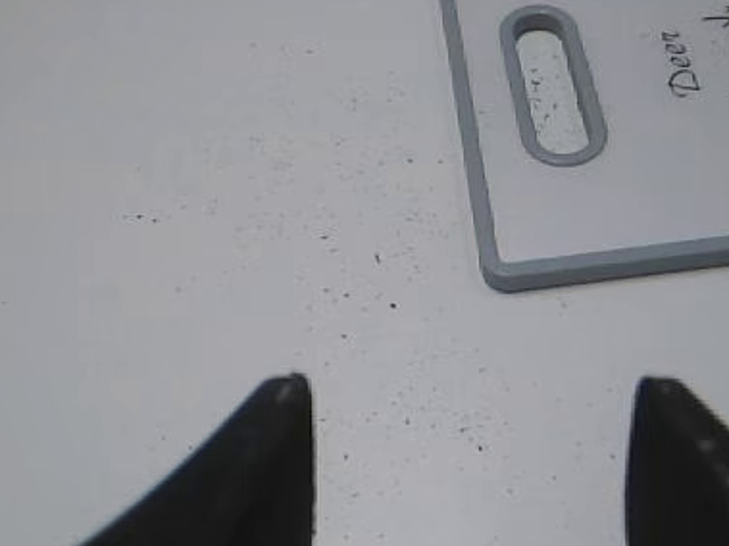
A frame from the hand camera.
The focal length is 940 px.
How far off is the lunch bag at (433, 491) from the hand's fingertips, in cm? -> I'd need a view that shows the lunch bag, and this one doesn't.
